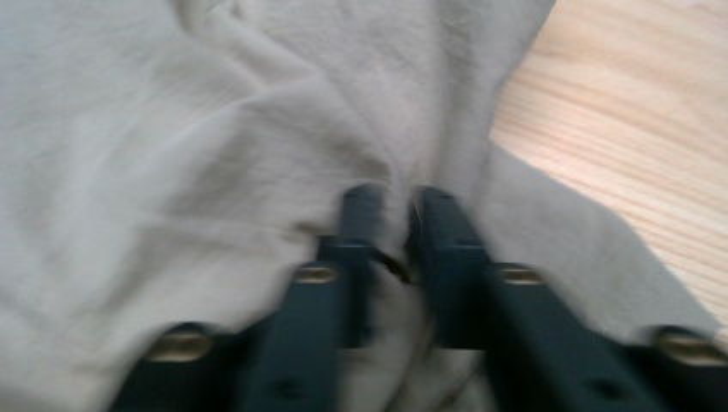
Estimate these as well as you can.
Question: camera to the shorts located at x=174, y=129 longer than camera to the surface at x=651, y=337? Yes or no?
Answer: Yes

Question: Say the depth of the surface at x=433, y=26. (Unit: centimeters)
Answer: 14.1 cm

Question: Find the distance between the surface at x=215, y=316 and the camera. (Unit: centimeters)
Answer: 9.3 cm

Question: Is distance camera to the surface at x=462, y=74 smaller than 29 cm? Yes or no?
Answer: Yes

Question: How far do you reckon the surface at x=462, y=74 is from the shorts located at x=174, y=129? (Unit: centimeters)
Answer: 9.9 cm

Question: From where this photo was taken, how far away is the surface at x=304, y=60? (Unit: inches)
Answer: 5.4 in

